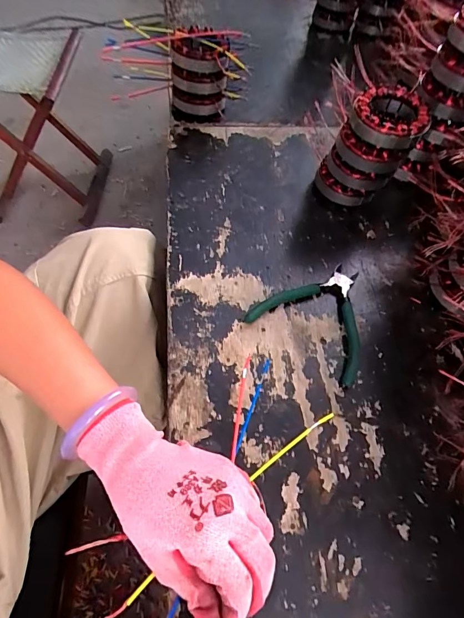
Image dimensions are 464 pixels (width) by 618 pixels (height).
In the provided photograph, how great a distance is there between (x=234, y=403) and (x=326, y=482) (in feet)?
0.351

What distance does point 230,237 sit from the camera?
48.0cm

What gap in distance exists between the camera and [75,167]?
4.718ft

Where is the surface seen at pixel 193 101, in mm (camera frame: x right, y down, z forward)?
(-60, -329, 601)

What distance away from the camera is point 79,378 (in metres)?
0.303

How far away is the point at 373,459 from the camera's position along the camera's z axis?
35.0 cm

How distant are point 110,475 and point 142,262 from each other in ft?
0.859

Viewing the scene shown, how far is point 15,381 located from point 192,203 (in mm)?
312

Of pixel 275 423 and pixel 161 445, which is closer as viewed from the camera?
pixel 161 445

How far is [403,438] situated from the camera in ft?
1.190

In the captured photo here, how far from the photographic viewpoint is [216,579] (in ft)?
0.732

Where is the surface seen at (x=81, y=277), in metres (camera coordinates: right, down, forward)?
(-0.172, -0.036, 0.431)

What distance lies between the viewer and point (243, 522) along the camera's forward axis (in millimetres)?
241

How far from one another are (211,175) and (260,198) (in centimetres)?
8.0

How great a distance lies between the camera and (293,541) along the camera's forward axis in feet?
1.009

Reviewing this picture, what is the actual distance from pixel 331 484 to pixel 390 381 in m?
0.127

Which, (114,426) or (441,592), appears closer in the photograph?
(114,426)

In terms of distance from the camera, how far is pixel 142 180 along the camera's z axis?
1.402 m

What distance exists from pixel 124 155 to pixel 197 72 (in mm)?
1155

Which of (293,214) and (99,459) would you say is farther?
(293,214)

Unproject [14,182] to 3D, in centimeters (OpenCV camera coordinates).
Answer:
(-70.0, -40.6, 121.5)

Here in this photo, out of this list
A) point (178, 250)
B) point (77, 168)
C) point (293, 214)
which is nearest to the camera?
point (178, 250)

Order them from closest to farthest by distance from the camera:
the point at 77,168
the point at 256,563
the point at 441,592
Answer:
the point at 256,563
the point at 441,592
the point at 77,168
